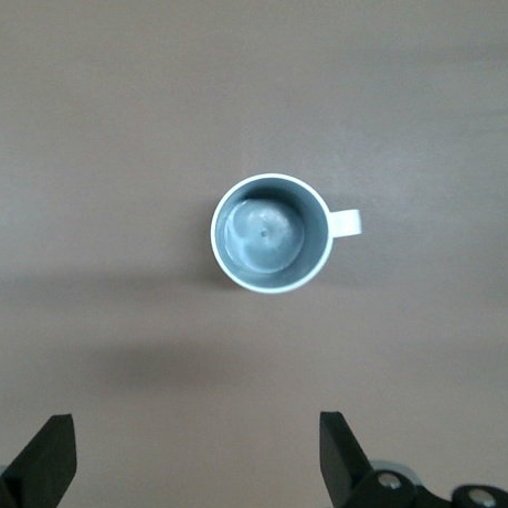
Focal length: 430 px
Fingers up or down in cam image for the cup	up
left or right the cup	right
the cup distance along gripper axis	0.216 m
